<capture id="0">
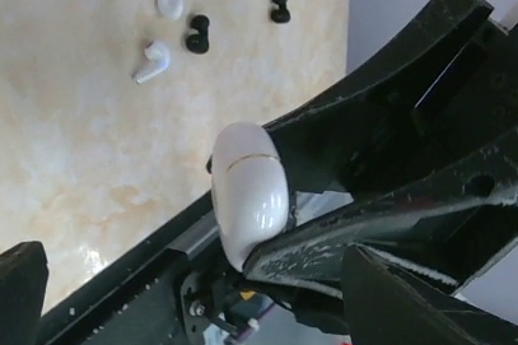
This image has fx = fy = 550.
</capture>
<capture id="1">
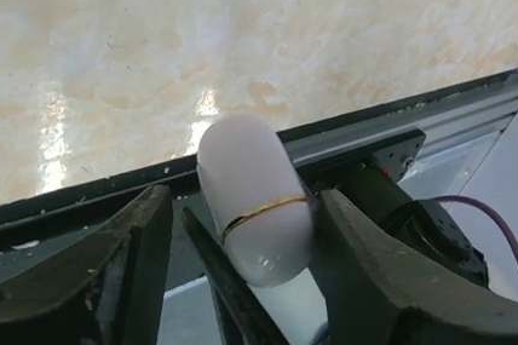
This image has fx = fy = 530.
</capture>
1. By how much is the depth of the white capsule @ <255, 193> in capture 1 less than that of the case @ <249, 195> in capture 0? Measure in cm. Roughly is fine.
5cm.
